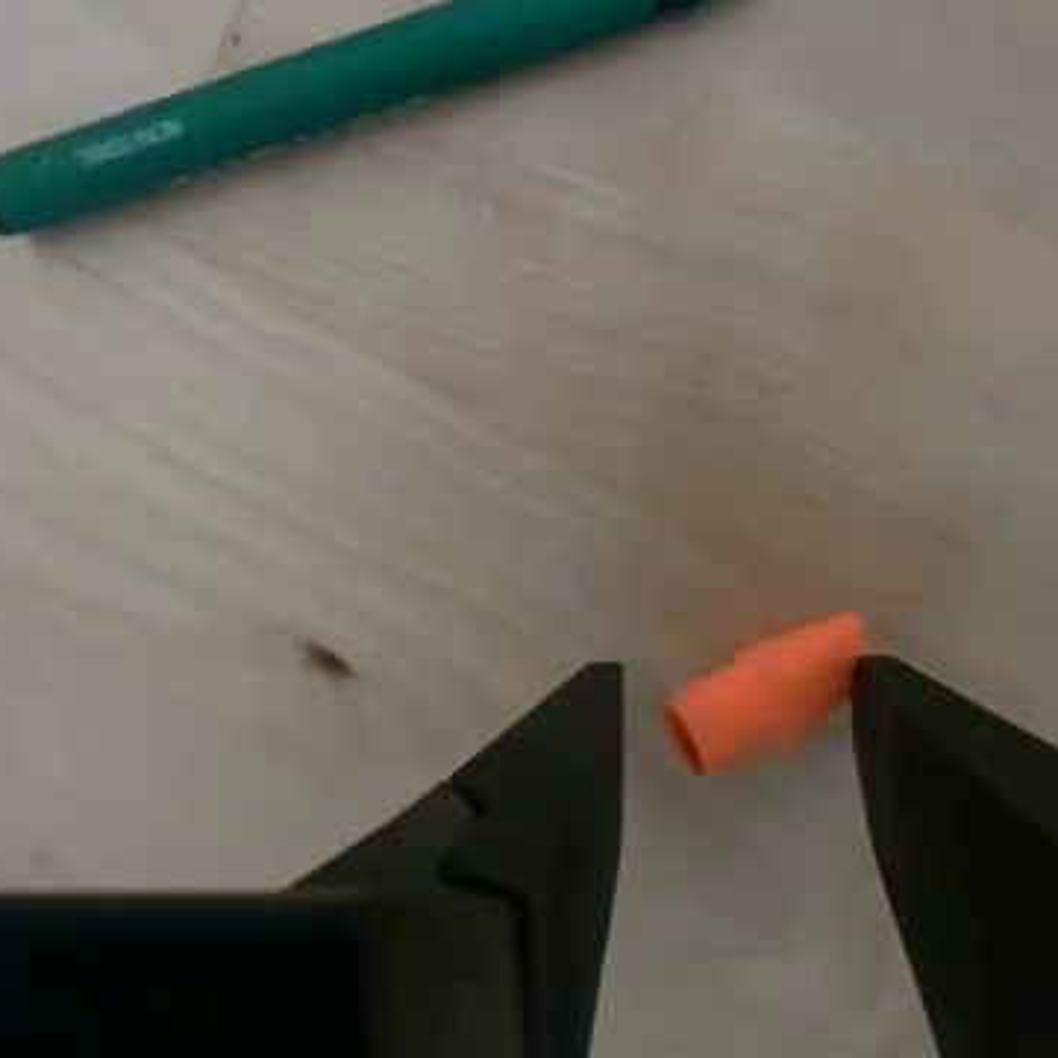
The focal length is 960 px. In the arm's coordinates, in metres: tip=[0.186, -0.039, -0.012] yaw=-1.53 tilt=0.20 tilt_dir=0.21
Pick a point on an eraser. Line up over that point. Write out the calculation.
Eraser: at (765, 697)
Spot straight below the gripper: (738, 696)
Offset right in the image ≈ 0.003 m
Offset up in the image ≈ 0.001 m
Image right, in the arm's axes = (cos(yaw), sin(yaw)) = (cos(-1.53), sin(-1.53)) = (0.041, -0.999)
Image up, in the arm's axes = (-sin(yaw), cos(yaw)) = (0.999, 0.041)
Move = offset right × image right + offset up × image up = 0.003 × (0.041, -0.999) + 0.001 × (0.999, 0.041) = (0.001, -0.003) m
New position = tip + move = (0.186, -0.039) + (0.001, -0.003) = (0.187, -0.042) m
Length of the move = √(0.001² + (-0.003)²) = 0.003 m
Lined up before moving (within 0.02 m)? 0.003 < 0.02, so yes
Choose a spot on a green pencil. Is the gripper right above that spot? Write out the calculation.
Green pencil: at (289, 110)
Spot straight below the gripper: (738, 696)
Offset right in the image ≈ -0.047 m
Offset up in the image ≈ 0.063 m
Image right, in the arm's axes = (cos(yaw), sin(yaw)) = (cos(-1.53), sin(-1.53)) = (0.041, -0.999)
Image up, in the arm's axes = (-sin(yaw), cos(yaw)) = (0.999, 0.041)
Move = offset right × image right + offset up × image up = -0.047 × (0.041, -0.999) + 0.063 × (0.999, 0.041) = (0.061, 0.050) m
New position = tip + move = (0.186, -0.039) + (0.061, 0.050) = (0.247, 0.011) m
Length of the move = √(0.061² + 0.050²) = 0.079 m
Lined up (within 0.02 m)? 0.079 ≥ 0.02, so no
